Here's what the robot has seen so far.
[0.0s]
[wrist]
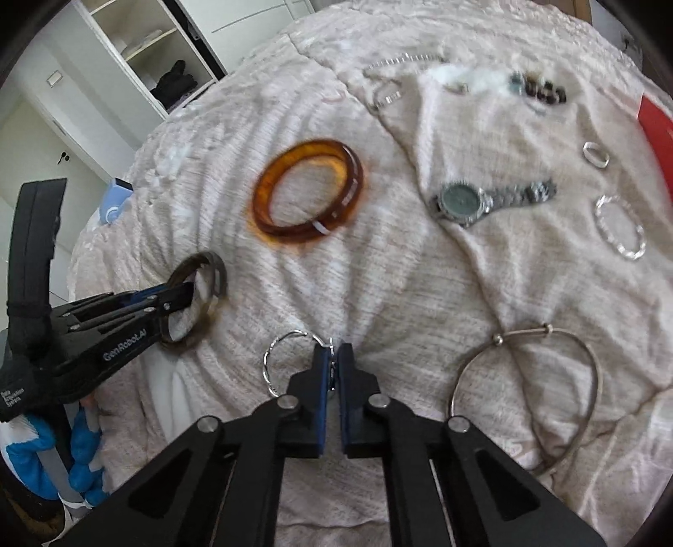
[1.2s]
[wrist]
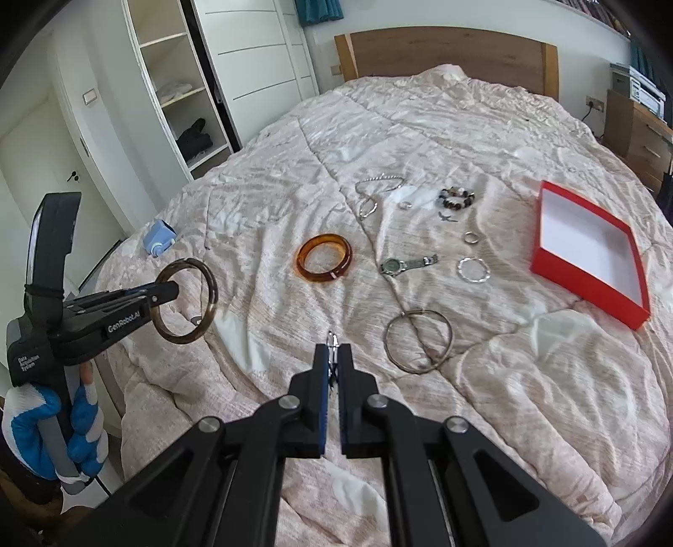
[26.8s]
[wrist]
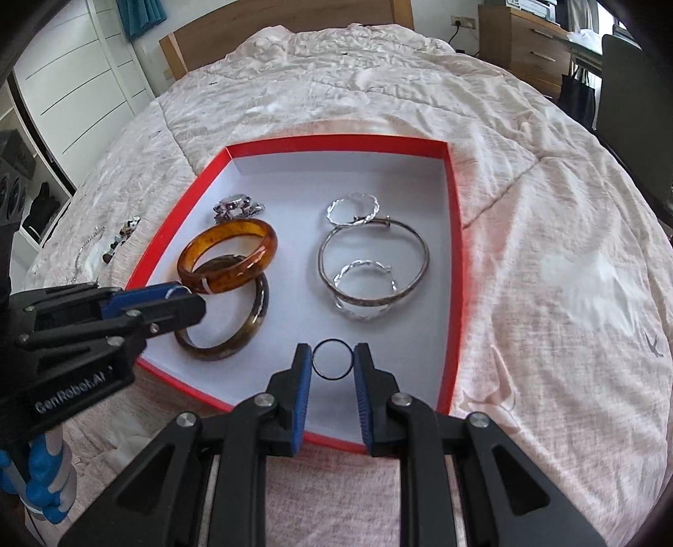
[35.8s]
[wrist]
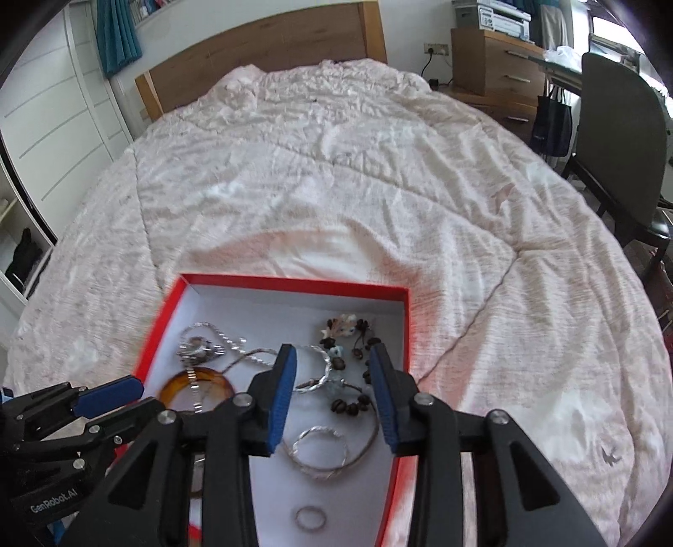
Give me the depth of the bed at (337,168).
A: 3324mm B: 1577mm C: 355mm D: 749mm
C
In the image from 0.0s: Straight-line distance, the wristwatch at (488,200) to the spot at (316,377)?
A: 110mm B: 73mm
A
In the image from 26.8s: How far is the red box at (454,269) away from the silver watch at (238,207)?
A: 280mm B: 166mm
B
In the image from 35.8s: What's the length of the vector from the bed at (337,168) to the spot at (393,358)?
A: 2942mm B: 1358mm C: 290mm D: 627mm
C
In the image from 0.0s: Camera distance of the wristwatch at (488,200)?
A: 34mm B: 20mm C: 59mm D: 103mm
D
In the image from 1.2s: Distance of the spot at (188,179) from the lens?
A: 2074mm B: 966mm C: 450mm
B
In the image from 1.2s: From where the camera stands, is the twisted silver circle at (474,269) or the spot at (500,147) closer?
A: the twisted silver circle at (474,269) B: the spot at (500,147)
A
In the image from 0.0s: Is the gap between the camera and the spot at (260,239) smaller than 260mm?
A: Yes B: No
A
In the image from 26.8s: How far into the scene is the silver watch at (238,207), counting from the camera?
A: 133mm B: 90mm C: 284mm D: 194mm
D
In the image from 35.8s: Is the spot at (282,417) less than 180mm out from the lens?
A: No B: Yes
B
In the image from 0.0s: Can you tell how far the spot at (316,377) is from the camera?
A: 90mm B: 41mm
A
